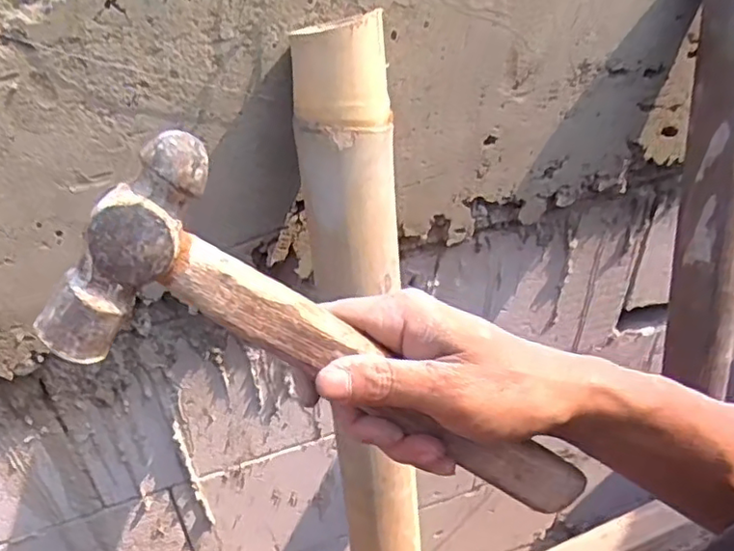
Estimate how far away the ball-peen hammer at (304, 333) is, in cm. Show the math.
Edges: (145, 146), (565, 509)
Physical size across the view ≈ 26.7 cm
Size in pixels = √((565 − 145)² + (509 − 146)²) = 555 px
Focal length ≈ 630 px
Distance = focal length × physical size ÷ size in pixels = 630 × 26.7 ÷ 555 = 30.3 cm
